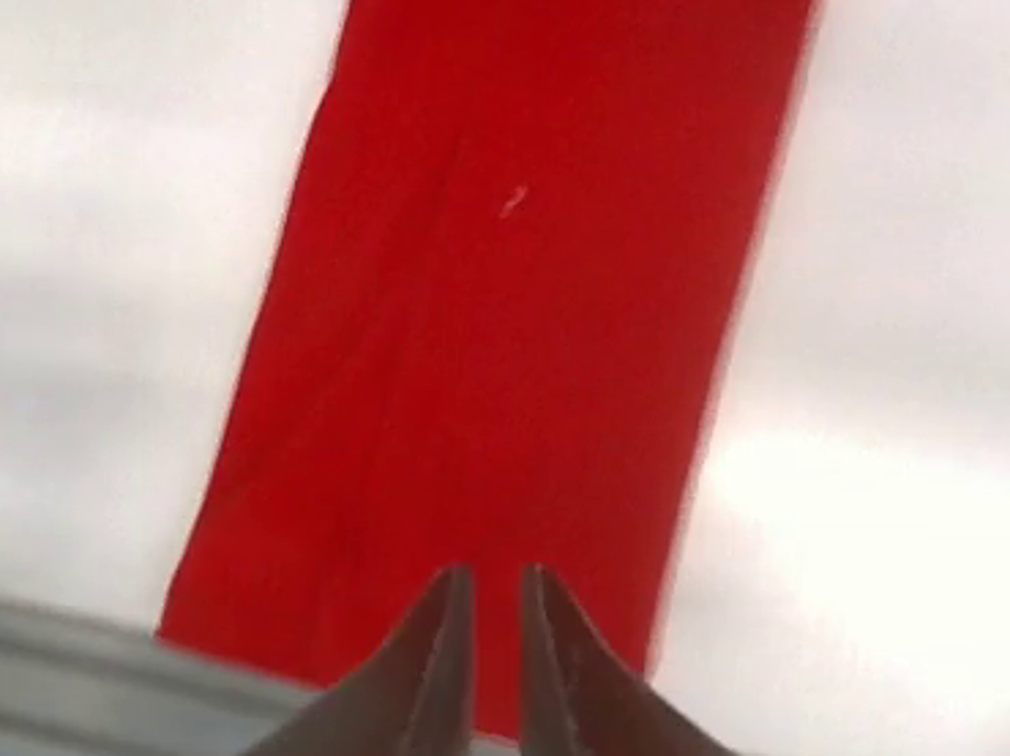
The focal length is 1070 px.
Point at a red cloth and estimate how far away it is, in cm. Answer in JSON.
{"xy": [530, 189], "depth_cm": 40.0}
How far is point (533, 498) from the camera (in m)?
0.39
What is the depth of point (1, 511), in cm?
43.9
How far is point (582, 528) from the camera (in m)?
0.39
